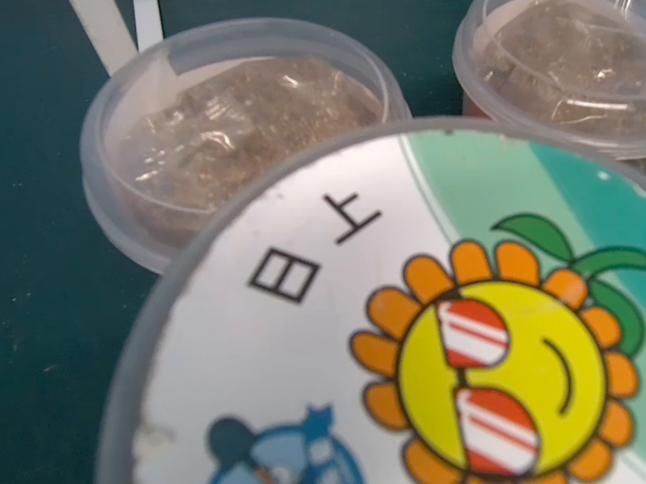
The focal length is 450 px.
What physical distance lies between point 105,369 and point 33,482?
0.095 feet

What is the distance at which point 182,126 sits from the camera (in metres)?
0.115

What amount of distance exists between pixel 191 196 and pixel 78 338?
0.265 feet

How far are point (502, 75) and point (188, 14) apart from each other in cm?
19.1

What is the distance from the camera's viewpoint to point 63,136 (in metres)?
0.209

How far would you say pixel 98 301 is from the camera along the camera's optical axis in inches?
6.39

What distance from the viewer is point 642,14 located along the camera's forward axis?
0.411ft

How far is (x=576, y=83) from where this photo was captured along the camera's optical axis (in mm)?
112

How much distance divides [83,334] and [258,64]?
0.094 m

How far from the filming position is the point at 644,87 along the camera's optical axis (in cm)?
10.7

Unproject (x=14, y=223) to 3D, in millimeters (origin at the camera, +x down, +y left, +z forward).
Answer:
(-6, 105, 186)

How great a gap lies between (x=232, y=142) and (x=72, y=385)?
0.284 feet

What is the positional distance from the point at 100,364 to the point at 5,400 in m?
0.024

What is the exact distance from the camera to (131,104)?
0.121 metres

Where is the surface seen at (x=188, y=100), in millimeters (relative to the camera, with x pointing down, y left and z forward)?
(-33, 32, 121)

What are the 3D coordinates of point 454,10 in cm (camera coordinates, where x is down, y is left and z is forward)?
(-12.0, -7.4, 23.8)

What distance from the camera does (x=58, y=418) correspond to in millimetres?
143

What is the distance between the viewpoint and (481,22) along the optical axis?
0.131m
